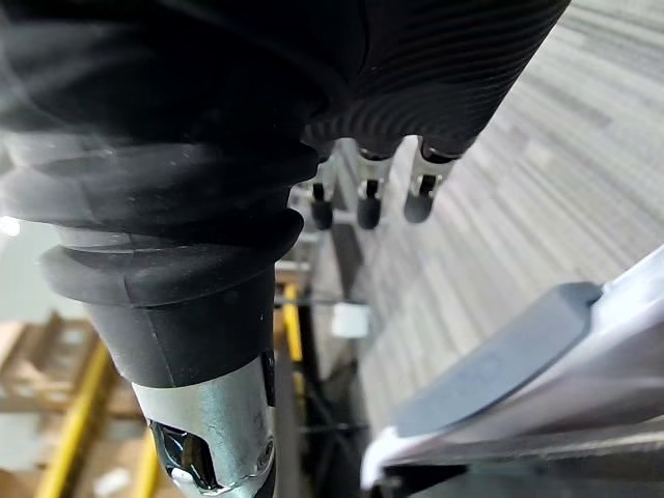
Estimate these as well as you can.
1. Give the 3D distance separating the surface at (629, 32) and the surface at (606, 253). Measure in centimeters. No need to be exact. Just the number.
39
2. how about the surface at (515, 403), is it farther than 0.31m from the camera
No.
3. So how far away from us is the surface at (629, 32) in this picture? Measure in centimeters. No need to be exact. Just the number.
52
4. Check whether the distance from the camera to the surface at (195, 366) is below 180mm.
Yes.
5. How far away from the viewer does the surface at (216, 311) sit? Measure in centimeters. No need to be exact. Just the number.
7
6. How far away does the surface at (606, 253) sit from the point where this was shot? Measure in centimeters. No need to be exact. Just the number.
54
